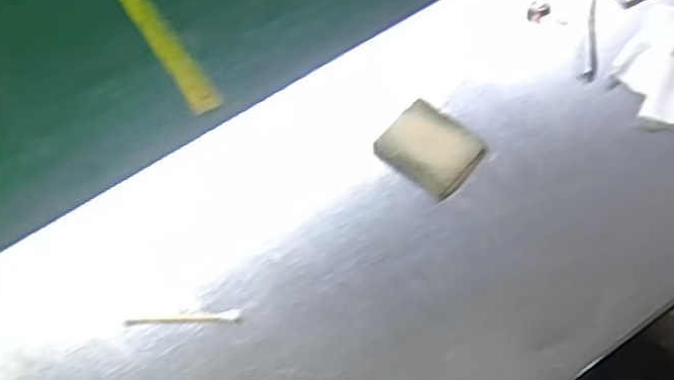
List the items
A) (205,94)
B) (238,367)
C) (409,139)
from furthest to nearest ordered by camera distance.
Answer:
(205,94)
(409,139)
(238,367)

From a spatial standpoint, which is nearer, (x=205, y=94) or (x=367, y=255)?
(x=367, y=255)

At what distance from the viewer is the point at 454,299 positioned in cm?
40.9

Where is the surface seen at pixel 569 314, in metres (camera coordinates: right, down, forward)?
(0.139, 0.075, 0.397)

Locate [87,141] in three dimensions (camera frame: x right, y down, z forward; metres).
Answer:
(-0.173, -0.032, 0.517)

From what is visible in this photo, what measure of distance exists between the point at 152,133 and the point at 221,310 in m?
0.159

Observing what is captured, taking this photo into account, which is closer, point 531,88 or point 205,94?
point 531,88

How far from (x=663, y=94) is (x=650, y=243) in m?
0.104

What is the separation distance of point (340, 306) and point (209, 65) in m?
0.221

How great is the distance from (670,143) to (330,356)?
261 mm

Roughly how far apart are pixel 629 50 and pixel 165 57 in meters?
0.334

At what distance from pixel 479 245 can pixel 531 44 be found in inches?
6.18

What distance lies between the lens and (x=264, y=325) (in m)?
0.412

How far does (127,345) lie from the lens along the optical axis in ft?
1.357

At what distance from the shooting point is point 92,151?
51.3 centimetres

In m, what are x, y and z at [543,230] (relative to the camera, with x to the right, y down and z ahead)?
(0.131, 0.026, 0.426)

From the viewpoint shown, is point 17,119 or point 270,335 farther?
point 17,119

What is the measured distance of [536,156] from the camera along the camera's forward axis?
1.471 feet

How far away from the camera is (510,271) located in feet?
1.358

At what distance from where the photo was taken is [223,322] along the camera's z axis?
41.5cm

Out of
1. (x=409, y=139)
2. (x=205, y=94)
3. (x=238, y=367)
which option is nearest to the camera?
(x=238, y=367)

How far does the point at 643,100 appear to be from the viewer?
452 millimetres

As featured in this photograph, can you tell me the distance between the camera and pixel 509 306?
0.402 meters
